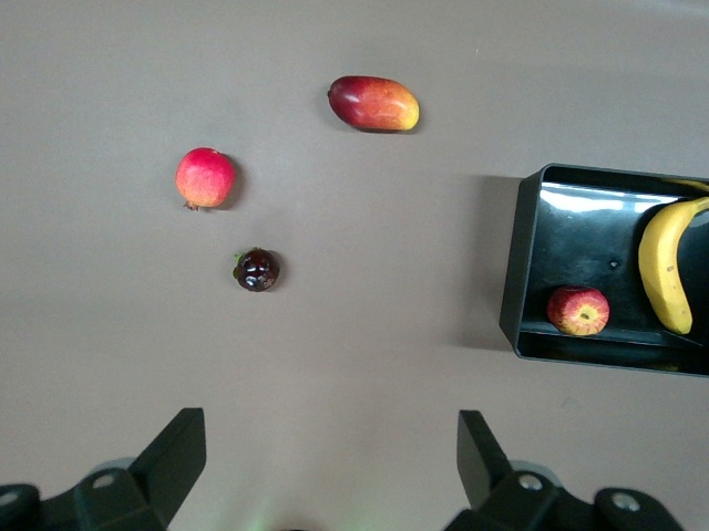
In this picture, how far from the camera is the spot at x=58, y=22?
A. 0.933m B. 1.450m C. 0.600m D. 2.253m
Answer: C
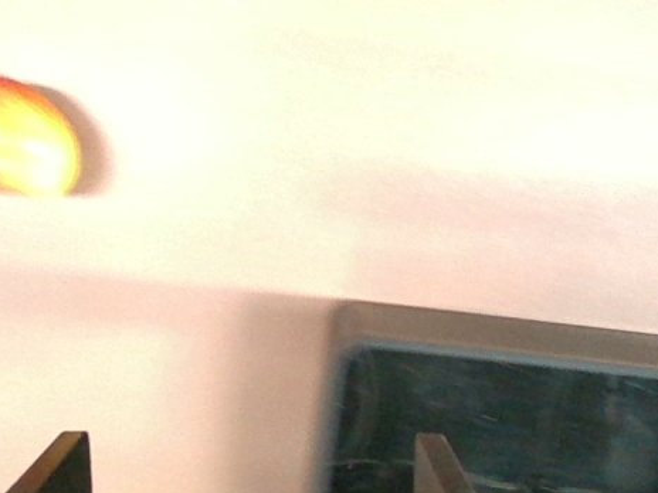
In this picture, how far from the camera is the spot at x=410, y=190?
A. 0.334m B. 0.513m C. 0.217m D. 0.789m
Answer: A
